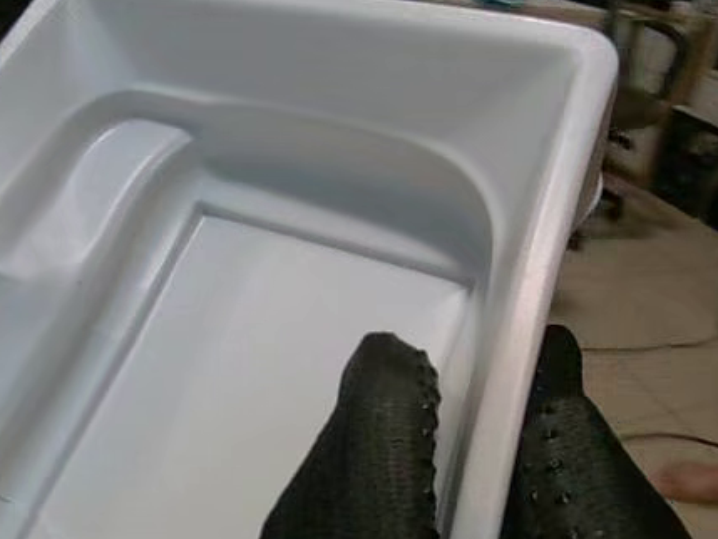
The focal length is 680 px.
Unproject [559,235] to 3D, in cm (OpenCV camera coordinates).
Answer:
(2.6, -0.4, 8.8)

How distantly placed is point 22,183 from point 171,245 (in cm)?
3.1

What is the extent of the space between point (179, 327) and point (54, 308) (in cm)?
2.4

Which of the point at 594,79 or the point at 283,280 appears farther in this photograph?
the point at 283,280

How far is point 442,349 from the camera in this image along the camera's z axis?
0.423 feet

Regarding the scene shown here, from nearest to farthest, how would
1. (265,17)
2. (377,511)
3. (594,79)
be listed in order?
(377,511), (594,79), (265,17)

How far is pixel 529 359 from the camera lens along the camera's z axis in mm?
75

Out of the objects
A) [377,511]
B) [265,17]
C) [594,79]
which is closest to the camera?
[377,511]

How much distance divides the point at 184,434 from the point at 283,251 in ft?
0.141

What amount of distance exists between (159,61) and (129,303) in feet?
0.167

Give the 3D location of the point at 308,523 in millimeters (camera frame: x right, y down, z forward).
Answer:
(-5, 23, 61)

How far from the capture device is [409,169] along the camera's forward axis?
0.131 metres

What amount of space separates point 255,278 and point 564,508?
9.8 cm

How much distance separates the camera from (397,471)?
62 millimetres

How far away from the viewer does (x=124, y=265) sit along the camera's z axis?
0.146 m

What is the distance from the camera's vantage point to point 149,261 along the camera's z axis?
149 millimetres

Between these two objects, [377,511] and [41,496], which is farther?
[41,496]

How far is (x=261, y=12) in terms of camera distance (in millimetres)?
129

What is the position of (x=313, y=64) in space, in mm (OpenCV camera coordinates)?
(-8, -38, 129)

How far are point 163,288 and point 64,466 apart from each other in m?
0.041

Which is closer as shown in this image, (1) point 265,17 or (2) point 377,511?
(2) point 377,511

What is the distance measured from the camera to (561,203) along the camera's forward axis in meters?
0.090

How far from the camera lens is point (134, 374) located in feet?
0.469
